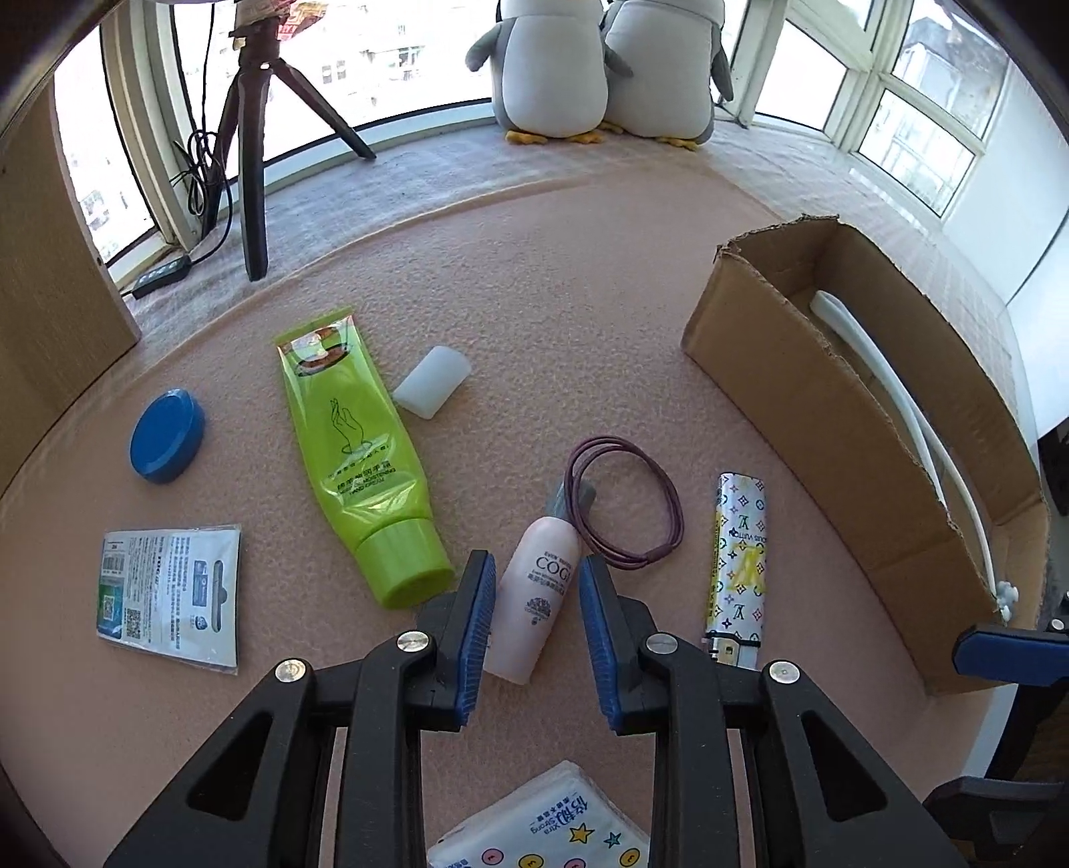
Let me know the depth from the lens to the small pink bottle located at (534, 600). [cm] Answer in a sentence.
Relative to the camera, the small pink bottle located at (534, 600) sits at a depth of 11.6 centimeters.
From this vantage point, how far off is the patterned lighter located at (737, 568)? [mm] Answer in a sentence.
The distance from the camera to the patterned lighter located at (737, 568) is 135 millimeters.
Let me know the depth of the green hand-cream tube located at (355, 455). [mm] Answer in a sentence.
The range from the camera to the green hand-cream tube located at (355, 455) is 142 millimeters.
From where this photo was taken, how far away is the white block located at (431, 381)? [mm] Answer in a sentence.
From where the picture was taken, the white block located at (431, 381) is about 162 millimeters away.
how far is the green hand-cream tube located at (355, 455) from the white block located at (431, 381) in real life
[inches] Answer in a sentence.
The 3D distance between the white block located at (431, 381) and the green hand-cream tube located at (355, 455) comes to 1.7 inches.
